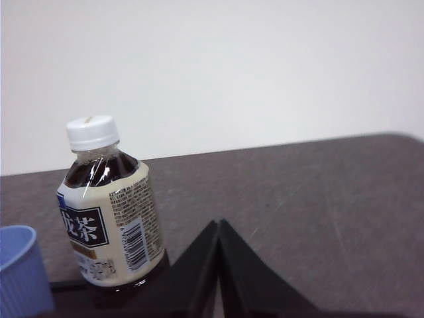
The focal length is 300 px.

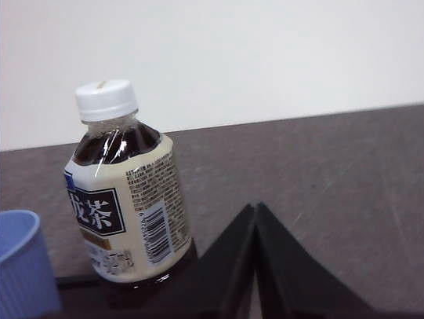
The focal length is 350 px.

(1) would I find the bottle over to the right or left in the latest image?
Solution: left
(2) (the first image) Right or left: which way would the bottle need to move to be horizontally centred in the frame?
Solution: right
